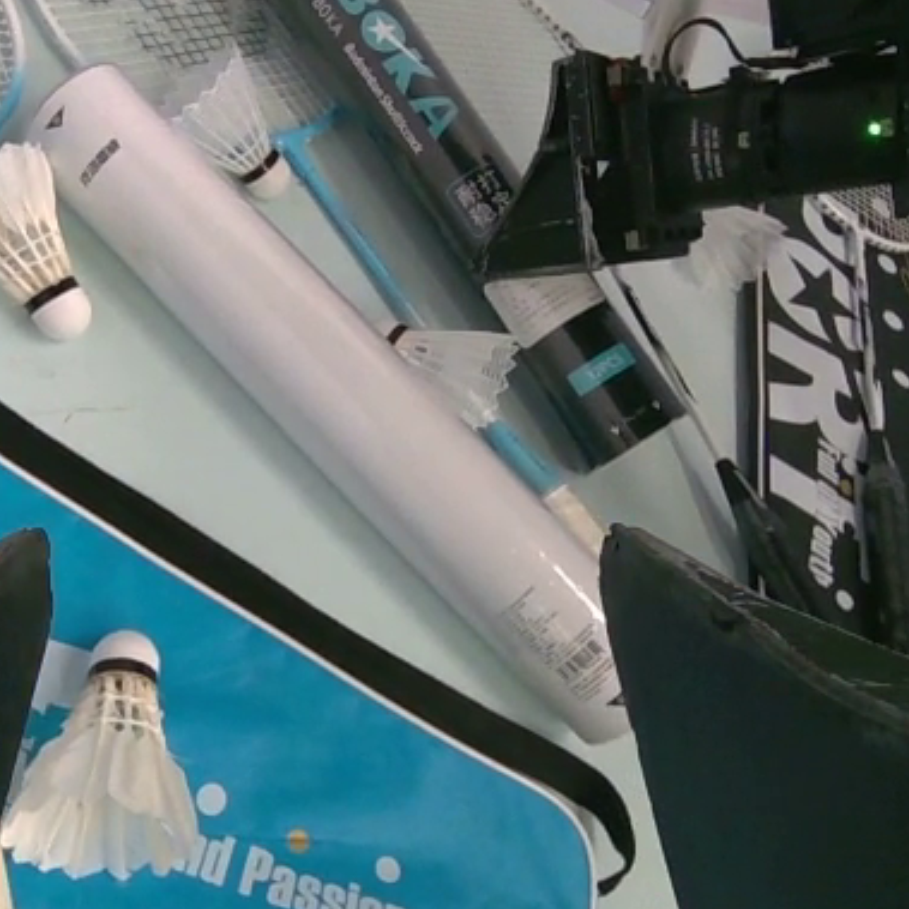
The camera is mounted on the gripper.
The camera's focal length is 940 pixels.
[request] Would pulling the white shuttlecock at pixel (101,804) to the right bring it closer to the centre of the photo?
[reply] yes
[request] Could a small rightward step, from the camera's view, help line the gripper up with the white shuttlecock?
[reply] no
